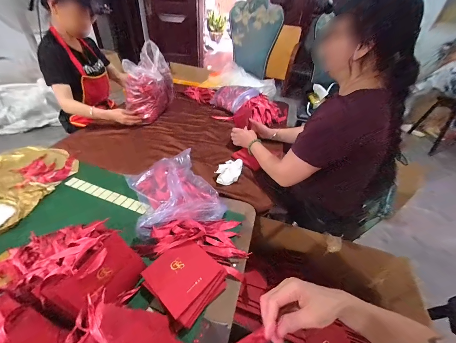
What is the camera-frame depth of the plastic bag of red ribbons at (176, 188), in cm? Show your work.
Opposite edges: (135, 231), (226, 207)
Real span across the view ≈ 31.0 cm
Span in the image = √((226 - 135)² + (231 - 207)²) = 94 px
Focal length ≈ 210 px
Depth = focal length · real span / span in the image = 210 · 31.0 / 94 = 69.3 cm
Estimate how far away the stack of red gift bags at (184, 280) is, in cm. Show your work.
Opposite edges: (158, 257), (210, 303)
Real span across the view ≈ 16.8 cm
Span in the image = √((210 - 158)² + (303 - 257)²) = 69 px
Depth = focal length · real span / span in the image = 210 · 16.8 / 69 = 51.1 cm
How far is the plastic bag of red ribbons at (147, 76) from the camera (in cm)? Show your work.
Opposite edges: (145, 42), (152, 122)
Real span across the view ≈ 42.2 cm
Span in the image = √((152 - 145)² + (122 - 42)²) = 80 px
Depth = focal length · real span / span in the image = 210 · 42.2 / 80 = 110.8 cm
